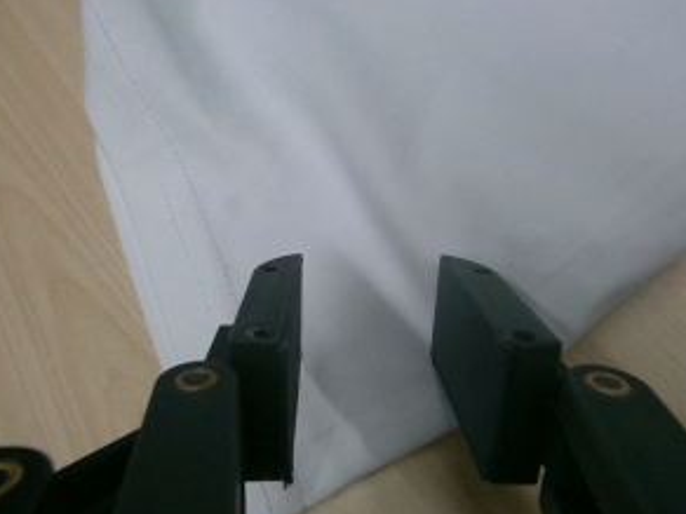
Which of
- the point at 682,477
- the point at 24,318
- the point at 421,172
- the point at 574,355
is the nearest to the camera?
the point at 682,477

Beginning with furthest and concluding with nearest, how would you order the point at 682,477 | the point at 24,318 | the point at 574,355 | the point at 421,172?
the point at 24,318 > the point at 421,172 > the point at 574,355 > the point at 682,477

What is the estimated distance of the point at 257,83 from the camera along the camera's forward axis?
0.475ft

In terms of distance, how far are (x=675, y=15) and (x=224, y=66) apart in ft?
0.373

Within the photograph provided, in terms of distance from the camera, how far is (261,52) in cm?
14.7

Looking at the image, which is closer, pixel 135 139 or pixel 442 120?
pixel 442 120

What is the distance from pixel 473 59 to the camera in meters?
0.128

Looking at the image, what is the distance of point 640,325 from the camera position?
0.105 meters

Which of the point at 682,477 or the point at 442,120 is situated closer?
the point at 682,477

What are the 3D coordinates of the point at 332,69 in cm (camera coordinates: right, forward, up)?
(-0.3, 13.9, 5.1)

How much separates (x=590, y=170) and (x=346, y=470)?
8.5cm

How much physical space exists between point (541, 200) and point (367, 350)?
0.170 ft

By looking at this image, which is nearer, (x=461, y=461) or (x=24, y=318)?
(x=461, y=461)

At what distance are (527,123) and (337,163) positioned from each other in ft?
0.152

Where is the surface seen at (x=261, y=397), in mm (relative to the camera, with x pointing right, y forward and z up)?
(-12, 72, -20)

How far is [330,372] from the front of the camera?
120 millimetres

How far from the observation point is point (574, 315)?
0.106m

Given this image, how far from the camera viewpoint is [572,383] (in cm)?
6.8

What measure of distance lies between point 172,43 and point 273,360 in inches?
4.98

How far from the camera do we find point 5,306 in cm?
15.1

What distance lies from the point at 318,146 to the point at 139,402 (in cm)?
8.2

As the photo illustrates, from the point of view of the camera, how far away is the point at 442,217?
0.103 m

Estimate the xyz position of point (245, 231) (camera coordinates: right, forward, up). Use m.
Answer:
(-0.026, 0.135, 0.007)
